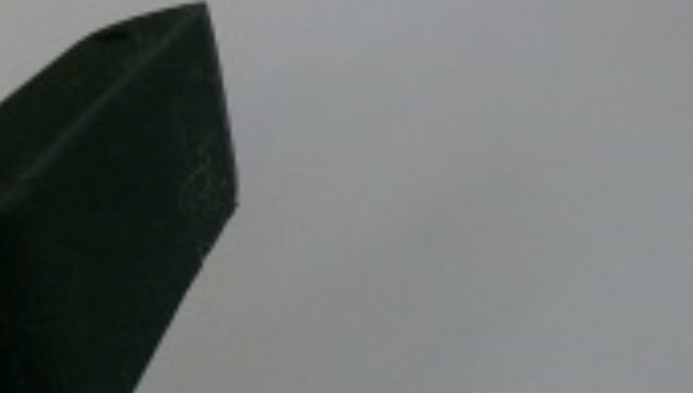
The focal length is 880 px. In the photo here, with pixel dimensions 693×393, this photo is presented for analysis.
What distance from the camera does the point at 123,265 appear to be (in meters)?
0.083

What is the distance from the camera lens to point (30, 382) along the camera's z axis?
7.4cm

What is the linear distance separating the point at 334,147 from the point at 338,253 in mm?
39

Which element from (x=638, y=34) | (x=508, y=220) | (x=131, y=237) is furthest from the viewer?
(x=638, y=34)

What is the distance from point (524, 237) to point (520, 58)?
3.02 inches

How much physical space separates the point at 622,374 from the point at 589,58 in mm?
124

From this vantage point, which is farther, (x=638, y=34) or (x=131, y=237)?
(x=638, y=34)

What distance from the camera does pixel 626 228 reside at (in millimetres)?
267

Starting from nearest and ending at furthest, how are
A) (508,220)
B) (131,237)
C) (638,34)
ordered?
(131,237)
(508,220)
(638,34)

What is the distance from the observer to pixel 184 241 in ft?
0.305

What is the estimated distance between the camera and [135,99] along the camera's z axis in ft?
0.275

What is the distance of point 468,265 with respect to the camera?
0.261 m

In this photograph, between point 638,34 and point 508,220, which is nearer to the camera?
point 508,220

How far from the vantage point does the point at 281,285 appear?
259 millimetres

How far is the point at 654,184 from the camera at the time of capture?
277 mm

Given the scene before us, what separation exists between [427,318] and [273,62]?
0.355ft

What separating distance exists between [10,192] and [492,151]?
22.8cm

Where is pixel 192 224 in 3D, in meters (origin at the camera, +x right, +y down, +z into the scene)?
(-0.015, 0.003, 0.095)

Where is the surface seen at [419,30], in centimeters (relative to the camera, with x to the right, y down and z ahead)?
(2.7, -6.0, 31.8)

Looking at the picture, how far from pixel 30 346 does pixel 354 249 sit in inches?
7.63

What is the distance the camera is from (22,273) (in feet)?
0.232

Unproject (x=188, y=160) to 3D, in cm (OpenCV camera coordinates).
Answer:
(-1.5, -0.4, 9.4)
